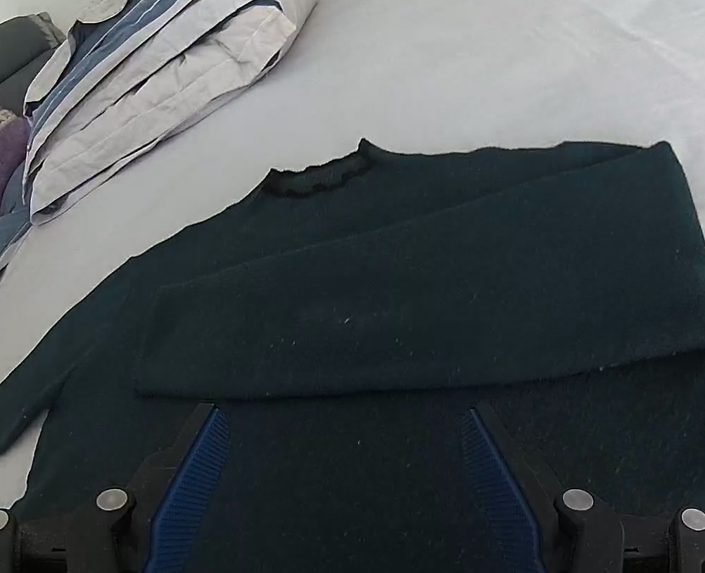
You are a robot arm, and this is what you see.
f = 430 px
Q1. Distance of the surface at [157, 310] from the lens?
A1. Somewhere near 36.6 centimetres.

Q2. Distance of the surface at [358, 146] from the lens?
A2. Somewhere near 42.4 centimetres.

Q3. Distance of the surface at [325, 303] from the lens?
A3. Somewhere near 29.3 centimetres.

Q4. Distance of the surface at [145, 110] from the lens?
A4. Somewhere near 74.9 centimetres.

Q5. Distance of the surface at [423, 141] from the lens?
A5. Somewhere near 41.2 centimetres.

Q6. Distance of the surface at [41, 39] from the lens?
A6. Somewhere near 140.3 centimetres.

